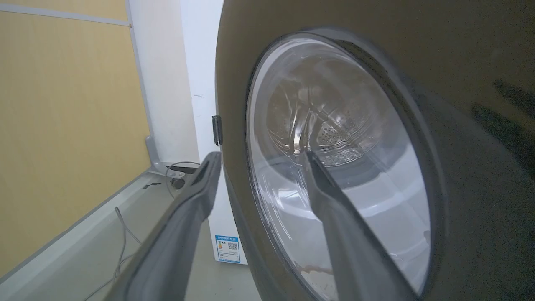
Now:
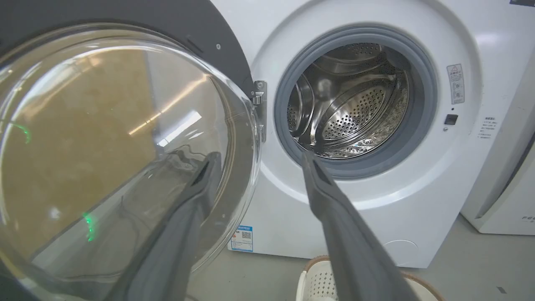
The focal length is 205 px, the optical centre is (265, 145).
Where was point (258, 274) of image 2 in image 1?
[245, 287]
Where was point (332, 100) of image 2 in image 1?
[323, 105]
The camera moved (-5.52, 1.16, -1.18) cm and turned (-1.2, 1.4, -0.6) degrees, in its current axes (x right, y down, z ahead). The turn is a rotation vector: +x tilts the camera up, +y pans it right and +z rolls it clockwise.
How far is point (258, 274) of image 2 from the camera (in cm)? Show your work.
Match in image 1: (245, 287)
Lens distortion: small
Without the rotation = (245, 287) rotated by (1.2, -1.4, 0.6) degrees = (239, 281)
Shift in x = 239 − 258 = -19 px
Pixels from centre = 239 − 265 = -26 px
Depth = (focal length × move right − pixels from centre × move ahead) ÷ shift = (205 × (-5.52) − (-26) × (-1.18)) ÷ (-19) = (-1131.6 − 30.68) ÷ (-19) = -1162.28 ÷ (-19) = 61.2 cm
